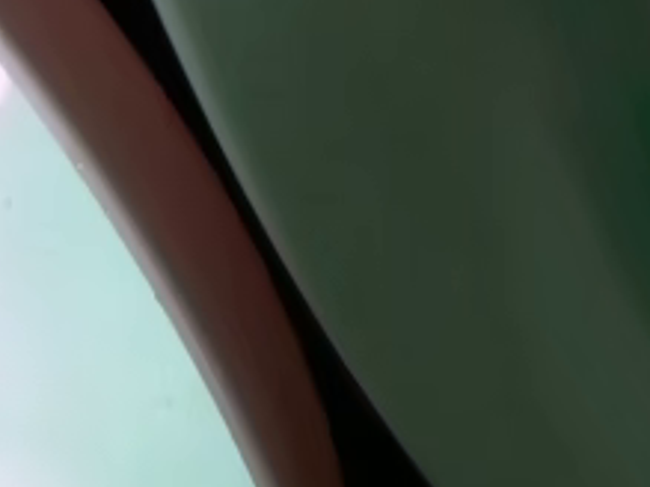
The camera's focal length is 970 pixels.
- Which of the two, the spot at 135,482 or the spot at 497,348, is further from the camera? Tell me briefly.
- The spot at 135,482 sits farther back.
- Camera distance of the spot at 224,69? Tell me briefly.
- The depth is 8.5 cm.
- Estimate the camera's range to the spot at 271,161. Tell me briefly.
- The depth is 8.7 cm.
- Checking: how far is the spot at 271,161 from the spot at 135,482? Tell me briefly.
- I get 4.5 cm.
